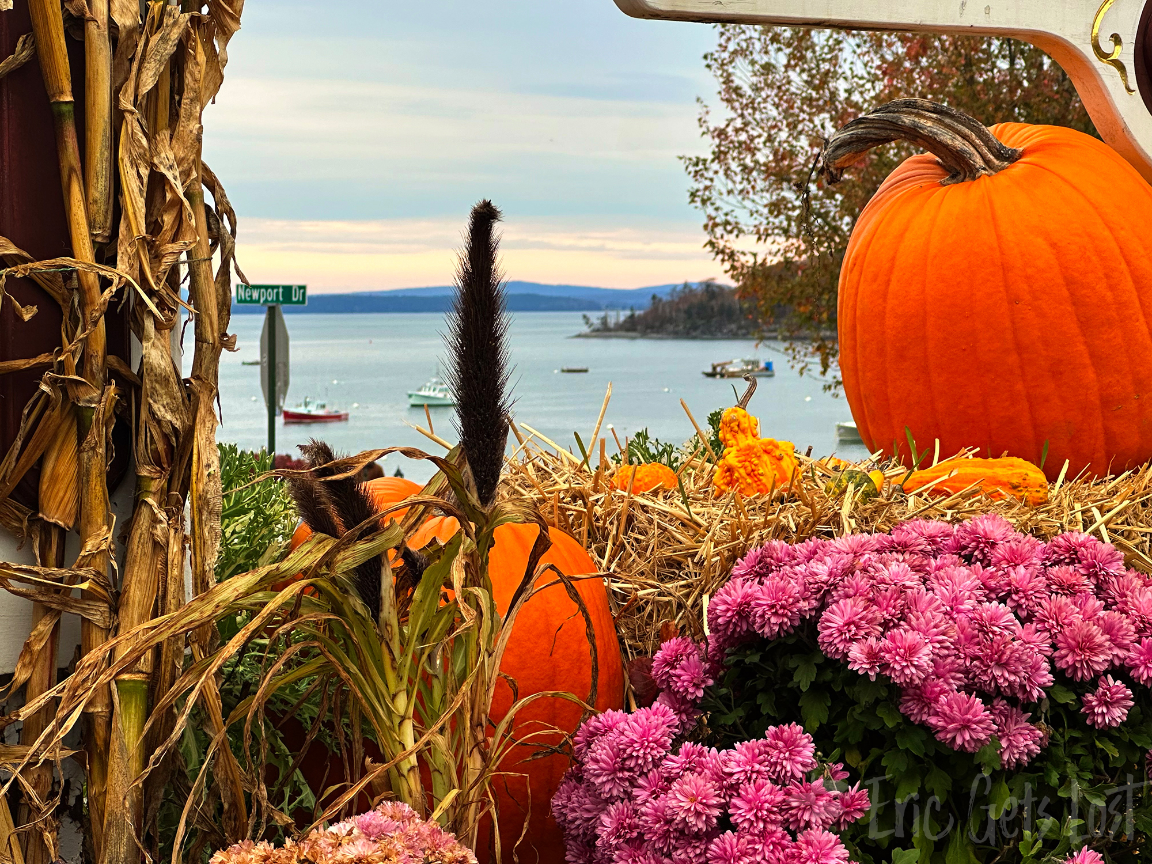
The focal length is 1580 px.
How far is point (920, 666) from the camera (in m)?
1.952
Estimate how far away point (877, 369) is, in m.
2.850
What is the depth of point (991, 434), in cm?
277.8
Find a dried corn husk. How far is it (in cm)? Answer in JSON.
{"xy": [61, 476], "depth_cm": 192.9}
